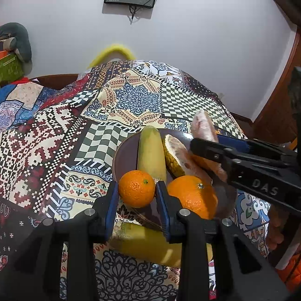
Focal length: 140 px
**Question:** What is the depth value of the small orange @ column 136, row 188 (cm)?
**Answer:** Maybe 10.8 cm.

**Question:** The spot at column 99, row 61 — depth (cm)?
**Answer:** Roughly 105.0 cm from the viewpoint.

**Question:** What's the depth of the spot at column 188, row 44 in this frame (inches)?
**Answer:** I'd say 40.8 in.

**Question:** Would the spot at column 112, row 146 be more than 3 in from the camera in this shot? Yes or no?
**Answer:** Yes.

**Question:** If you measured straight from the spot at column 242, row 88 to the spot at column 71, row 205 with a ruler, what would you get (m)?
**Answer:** They're about 2.055 m apart.

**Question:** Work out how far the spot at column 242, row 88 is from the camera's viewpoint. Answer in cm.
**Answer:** Estimated at 144.8 cm.

